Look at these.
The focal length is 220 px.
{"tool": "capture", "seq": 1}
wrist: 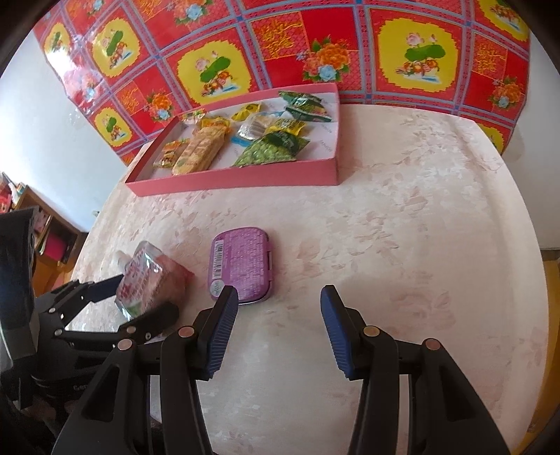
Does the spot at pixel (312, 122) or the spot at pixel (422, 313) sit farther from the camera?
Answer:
the spot at pixel (312, 122)
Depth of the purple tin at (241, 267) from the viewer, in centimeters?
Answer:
14.8 cm
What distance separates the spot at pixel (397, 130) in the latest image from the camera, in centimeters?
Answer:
20.4 cm
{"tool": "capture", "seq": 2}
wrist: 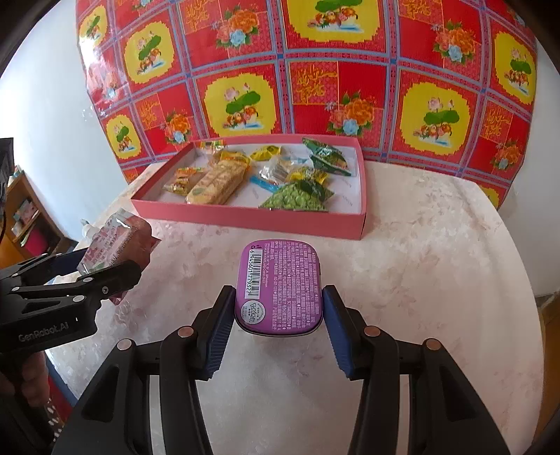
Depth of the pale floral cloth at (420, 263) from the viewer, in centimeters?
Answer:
16.3 cm
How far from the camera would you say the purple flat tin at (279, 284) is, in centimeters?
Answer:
11.4 cm
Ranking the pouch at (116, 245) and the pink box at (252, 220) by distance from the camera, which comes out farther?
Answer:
the pink box
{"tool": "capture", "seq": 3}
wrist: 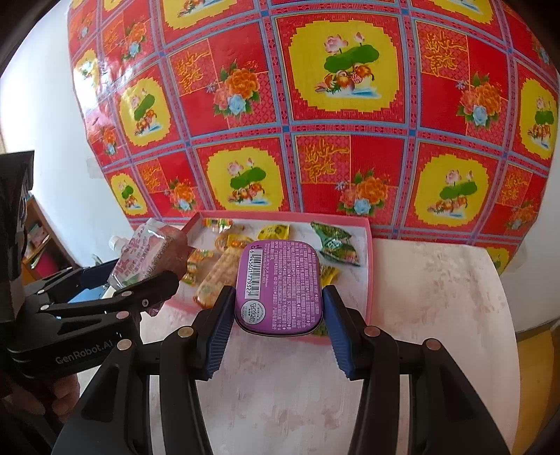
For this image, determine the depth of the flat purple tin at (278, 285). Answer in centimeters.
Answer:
11.4 cm
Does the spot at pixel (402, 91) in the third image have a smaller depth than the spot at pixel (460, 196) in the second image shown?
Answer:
yep
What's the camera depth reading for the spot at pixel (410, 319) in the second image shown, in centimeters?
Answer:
13.2 cm
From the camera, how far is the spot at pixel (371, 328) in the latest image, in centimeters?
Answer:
7.6 cm
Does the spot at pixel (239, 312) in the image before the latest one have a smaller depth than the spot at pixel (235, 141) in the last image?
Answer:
yep
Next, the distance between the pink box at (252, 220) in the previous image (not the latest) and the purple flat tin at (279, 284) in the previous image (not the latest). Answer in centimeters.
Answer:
9.9 cm
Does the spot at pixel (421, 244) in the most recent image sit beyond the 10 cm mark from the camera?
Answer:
yep
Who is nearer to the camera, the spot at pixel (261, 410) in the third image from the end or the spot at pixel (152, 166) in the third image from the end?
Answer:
the spot at pixel (261, 410) in the third image from the end
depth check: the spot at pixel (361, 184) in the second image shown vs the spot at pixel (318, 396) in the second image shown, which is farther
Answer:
the spot at pixel (361, 184) in the second image shown
